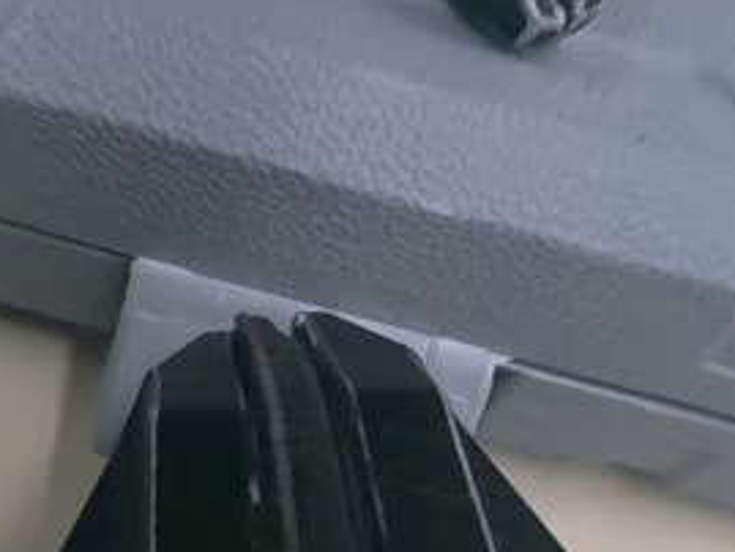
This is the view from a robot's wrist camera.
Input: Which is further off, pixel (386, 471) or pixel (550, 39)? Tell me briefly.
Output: Comparing how far pixel (386, 471) and pixel (550, 39) are from the camera, the farther is pixel (550, 39).
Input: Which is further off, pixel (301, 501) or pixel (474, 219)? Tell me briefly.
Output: Comparing how far pixel (301, 501) and pixel (474, 219) are from the camera, the farther is pixel (474, 219).
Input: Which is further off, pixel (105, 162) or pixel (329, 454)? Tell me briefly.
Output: Comparing how far pixel (105, 162) and pixel (329, 454) are from the camera, the farther is pixel (105, 162).
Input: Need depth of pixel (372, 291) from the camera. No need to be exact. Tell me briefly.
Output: The depth of pixel (372, 291) is 10 cm.
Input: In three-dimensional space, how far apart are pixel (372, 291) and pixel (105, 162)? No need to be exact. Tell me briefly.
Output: distance from pixel (372, 291) to pixel (105, 162) is roughly 3 cm
